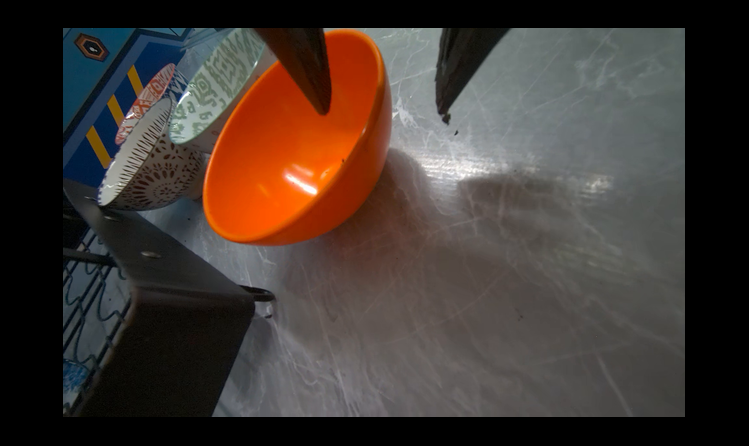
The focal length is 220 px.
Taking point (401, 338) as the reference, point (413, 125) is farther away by 4.0cm.
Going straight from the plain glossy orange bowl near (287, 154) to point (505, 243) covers 14.1cm.
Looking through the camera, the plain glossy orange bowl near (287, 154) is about 14.9cm away.
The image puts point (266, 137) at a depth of 14.4cm.
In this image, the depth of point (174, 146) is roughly 19.6cm.
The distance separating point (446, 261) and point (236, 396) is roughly 15.1cm.
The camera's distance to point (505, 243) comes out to 9.9cm.
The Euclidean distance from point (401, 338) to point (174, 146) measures 24.6cm.
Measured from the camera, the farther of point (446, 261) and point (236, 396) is point (236, 396).
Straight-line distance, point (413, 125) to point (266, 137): 9.8cm.
